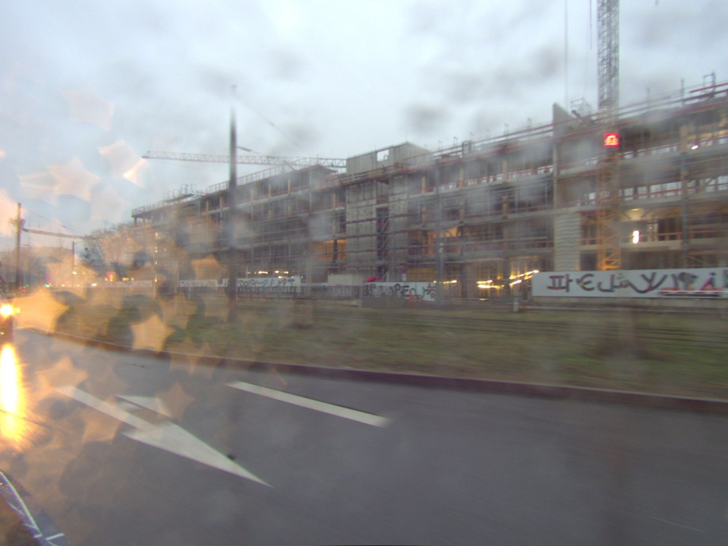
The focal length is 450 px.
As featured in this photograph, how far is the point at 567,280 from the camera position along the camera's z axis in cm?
3709

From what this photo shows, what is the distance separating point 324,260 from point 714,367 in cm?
6211

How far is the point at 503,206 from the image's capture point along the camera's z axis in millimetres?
48487

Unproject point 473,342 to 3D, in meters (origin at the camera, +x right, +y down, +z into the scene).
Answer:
(2.97, 1.83, 12.14)

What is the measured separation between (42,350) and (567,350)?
12.0m

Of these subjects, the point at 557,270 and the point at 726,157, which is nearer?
the point at 726,157

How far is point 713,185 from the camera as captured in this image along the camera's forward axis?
3603 centimetres

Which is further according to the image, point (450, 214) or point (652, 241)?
point (450, 214)

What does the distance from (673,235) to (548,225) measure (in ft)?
43.3

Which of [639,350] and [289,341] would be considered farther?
[289,341]

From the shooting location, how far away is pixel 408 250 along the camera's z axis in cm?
5583

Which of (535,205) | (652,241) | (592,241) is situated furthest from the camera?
(535,205)

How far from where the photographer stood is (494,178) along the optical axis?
49357 mm

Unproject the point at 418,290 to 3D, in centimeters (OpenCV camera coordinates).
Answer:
(620, 186, 5076)

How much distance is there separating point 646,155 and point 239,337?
1015 centimetres

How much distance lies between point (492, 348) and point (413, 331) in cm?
513

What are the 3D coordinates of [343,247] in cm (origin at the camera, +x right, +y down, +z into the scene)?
(-309, -398, 7232)

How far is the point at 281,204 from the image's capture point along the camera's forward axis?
76958 millimetres

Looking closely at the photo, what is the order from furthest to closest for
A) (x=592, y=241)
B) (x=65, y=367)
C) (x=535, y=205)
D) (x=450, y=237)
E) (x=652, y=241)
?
(x=450, y=237) → (x=535, y=205) → (x=652, y=241) → (x=592, y=241) → (x=65, y=367)

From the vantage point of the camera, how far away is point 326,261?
2861 inches

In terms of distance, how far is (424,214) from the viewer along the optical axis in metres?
53.6

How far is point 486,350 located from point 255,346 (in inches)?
207

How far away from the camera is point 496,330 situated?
16.1 metres
